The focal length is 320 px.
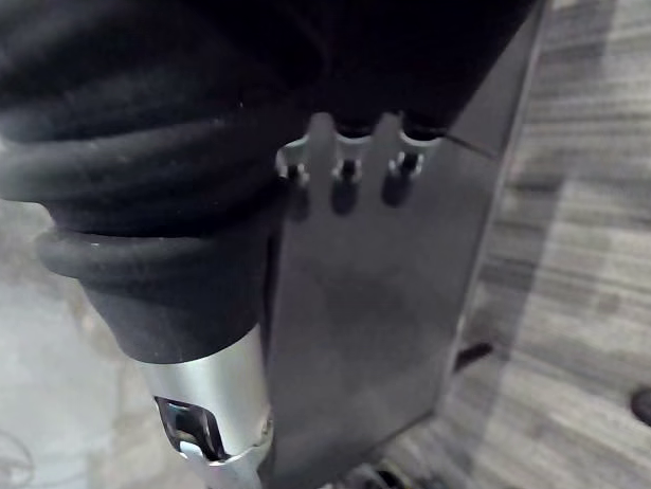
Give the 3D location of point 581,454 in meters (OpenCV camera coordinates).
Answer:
(0.422, 0.346, 0.510)

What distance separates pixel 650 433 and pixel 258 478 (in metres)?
0.641

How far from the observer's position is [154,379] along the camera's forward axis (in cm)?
7.2

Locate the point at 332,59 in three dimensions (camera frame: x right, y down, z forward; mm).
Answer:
(2, -38, 66)

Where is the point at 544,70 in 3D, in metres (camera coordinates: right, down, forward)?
(0.358, -0.284, 0.530)

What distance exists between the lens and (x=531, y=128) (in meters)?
0.550

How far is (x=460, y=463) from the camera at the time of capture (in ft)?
2.176

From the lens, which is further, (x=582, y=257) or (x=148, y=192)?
(x=582, y=257)

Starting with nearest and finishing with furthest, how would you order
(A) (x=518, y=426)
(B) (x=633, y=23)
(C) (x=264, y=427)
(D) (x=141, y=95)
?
(D) (x=141, y=95) → (C) (x=264, y=427) → (B) (x=633, y=23) → (A) (x=518, y=426)

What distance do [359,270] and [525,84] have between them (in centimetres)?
45.7

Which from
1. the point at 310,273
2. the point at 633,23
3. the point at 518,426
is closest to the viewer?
the point at 310,273

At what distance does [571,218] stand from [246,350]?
0.607 meters

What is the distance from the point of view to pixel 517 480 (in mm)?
581

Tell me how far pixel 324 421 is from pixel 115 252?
14.09 inches

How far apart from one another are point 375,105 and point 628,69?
23.37 inches

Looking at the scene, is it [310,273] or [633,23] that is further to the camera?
[633,23]

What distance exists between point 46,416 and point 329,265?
0.652 meters

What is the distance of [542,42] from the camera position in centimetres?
52.8

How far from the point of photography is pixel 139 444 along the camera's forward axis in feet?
2.218

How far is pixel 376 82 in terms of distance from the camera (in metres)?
0.079

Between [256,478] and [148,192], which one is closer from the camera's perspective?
[148,192]

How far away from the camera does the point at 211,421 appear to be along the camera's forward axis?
0.078m

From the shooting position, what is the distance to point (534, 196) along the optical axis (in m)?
0.553
